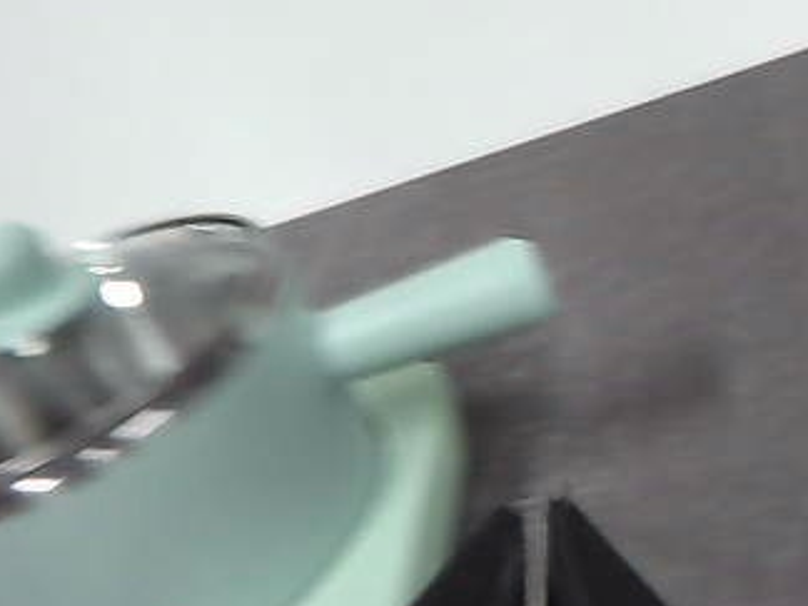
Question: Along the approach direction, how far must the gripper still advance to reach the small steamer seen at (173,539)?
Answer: 18.2 centimetres.

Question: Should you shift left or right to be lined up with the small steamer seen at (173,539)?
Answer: Left.

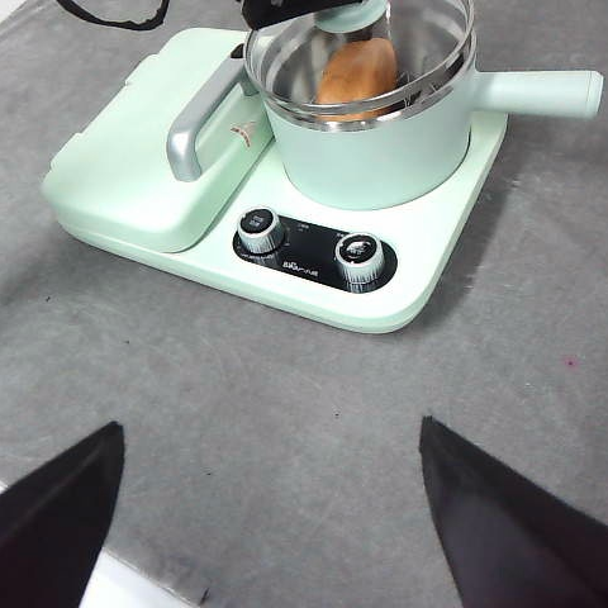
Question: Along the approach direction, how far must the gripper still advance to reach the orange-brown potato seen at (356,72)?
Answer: 33.6 centimetres.

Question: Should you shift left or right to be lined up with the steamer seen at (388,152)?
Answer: Right.

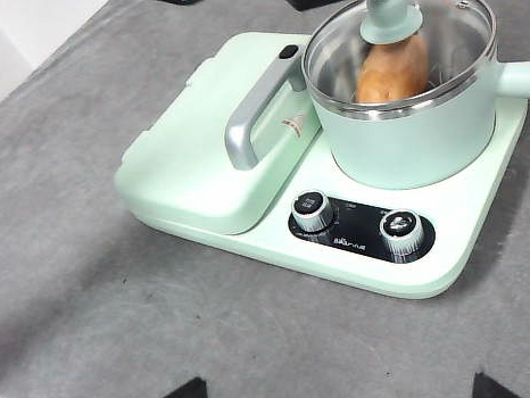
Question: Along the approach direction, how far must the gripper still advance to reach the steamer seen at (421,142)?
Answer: 30.8 centimetres.

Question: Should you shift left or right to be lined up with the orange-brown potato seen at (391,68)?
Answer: Right.

